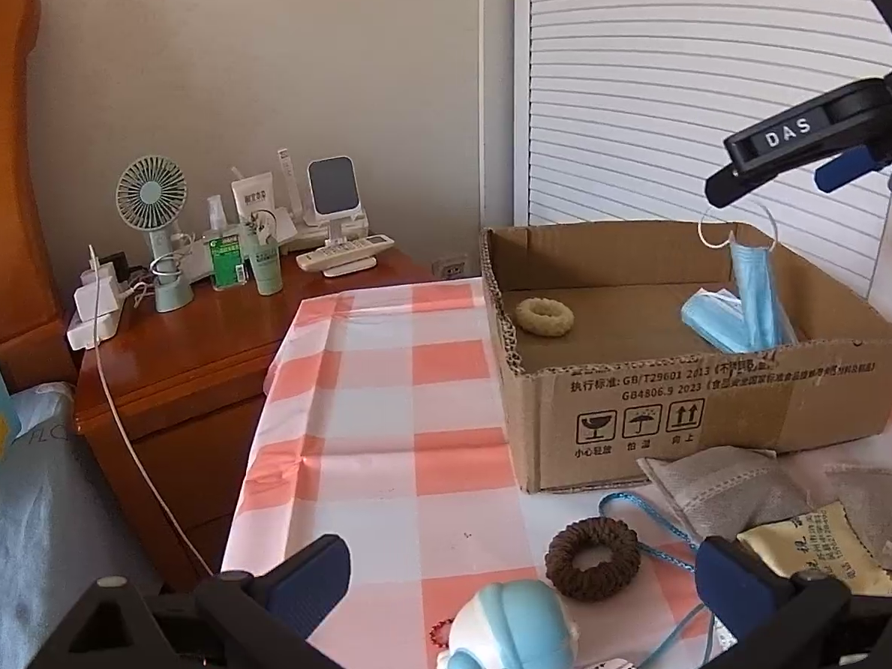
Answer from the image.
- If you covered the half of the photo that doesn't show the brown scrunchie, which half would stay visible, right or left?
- right
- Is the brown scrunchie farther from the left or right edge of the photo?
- left
